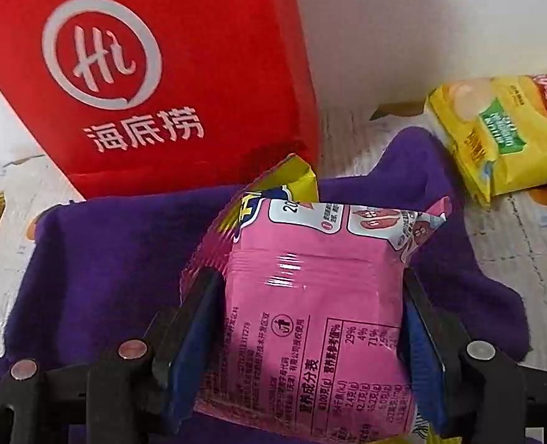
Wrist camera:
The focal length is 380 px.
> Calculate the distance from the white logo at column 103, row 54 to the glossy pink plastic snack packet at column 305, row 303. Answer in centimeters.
19.4 centimeters
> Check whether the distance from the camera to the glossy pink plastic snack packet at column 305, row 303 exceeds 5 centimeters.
Yep
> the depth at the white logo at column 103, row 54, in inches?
7.8 inches
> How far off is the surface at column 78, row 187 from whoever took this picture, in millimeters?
320 millimeters
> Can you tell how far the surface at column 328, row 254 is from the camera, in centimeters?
9.9 centimeters
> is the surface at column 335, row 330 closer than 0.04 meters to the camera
Nope
